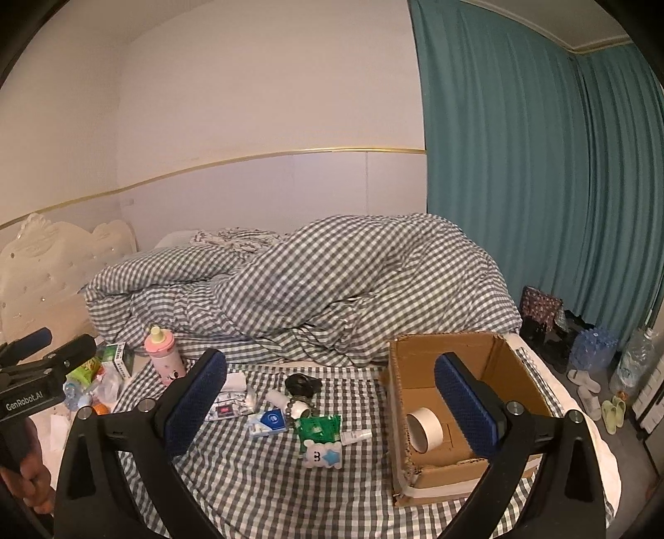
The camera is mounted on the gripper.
**The green packet at [320, 429] — depth?
a. 0.188 meters
b. 0.400 meters**
b

**Estimate depth: the white plush toy at [322, 454].
a. 0.344 meters
b. 0.192 meters**
a

**Quick one: the blue-and-white pack at [268, 423] nearer the lens than the open cardboard box at [515, 373]?
a. No
b. Yes**
a

**Checking: how far is point [289, 431] from my camera right now?
a. 0.053 meters
b. 0.430 meters
c. 0.107 meters
d. 0.214 meters**
b

**From where this photo was taken, how far away is the white bottle at [299, 410]?
a. 0.443 meters
b. 0.064 meters
c. 0.232 meters
d. 0.122 meters**
a

**Let me check the distance from point [178, 428] to the white bottle at [299, 410].
a. 1.453 meters
b. 0.792 meters
c. 0.432 meters**
c

